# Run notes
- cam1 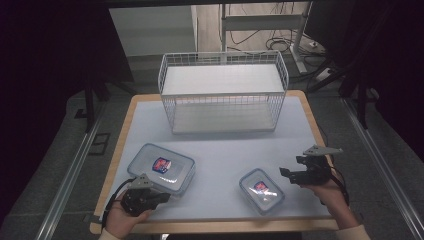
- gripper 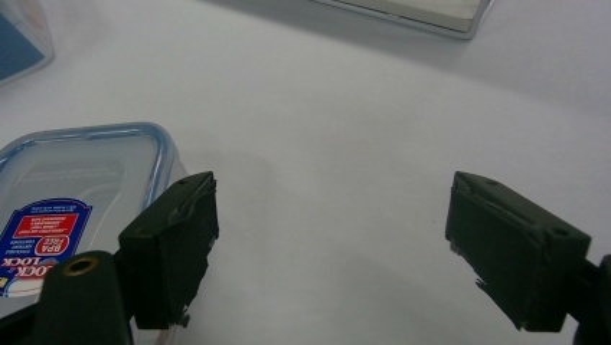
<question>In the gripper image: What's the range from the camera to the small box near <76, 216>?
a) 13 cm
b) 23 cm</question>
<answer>a</answer>
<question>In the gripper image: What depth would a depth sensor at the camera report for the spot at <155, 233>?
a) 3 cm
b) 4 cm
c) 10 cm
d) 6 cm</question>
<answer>d</answer>
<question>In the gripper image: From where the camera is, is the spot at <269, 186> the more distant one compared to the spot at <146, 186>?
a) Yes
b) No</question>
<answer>a</answer>
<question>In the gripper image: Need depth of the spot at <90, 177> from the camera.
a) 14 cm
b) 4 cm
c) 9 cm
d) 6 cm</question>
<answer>a</answer>
